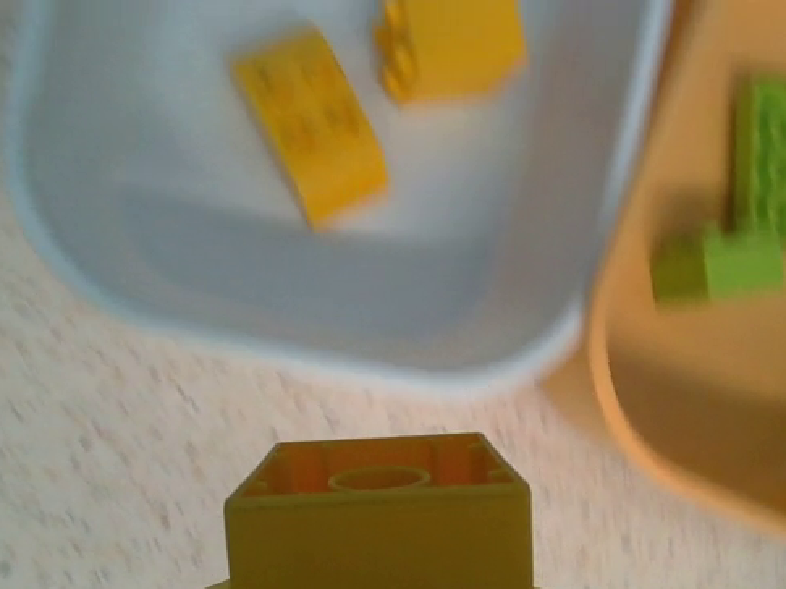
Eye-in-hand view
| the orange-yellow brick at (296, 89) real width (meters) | 0.033 |
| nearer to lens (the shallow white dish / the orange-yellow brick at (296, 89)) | orange-yellow brick |
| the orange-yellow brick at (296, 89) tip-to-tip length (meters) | 0.058 |
